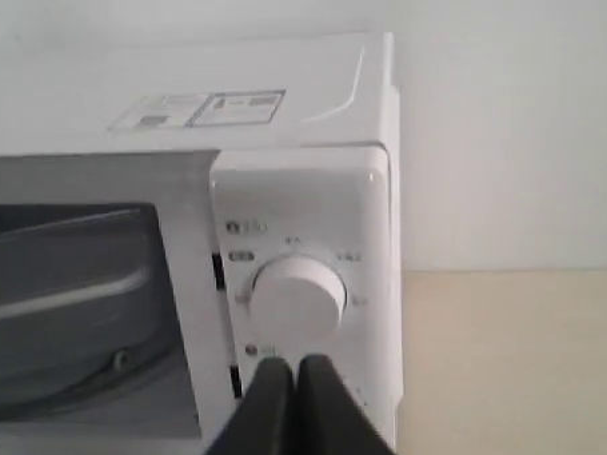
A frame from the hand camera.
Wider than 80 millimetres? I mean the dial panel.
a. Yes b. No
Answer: b
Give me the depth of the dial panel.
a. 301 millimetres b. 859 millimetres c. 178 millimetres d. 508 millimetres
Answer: a
